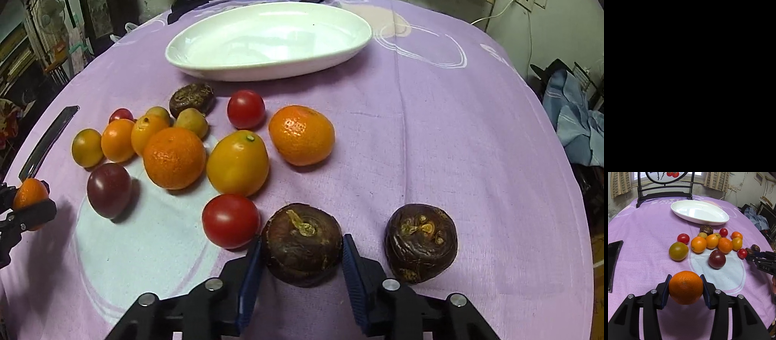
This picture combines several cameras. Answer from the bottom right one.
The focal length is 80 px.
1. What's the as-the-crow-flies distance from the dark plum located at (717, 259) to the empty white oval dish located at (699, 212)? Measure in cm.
Approx. 27.2 cm.
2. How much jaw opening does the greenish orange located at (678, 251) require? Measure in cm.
Approx. 3.6 cm.
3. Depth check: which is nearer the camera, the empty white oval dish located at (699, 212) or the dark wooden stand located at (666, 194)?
The empty white oval dish.
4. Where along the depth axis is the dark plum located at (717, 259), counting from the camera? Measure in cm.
Approx. 14.7 cm.
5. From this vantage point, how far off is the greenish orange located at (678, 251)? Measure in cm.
Approx. 14.9 cm.
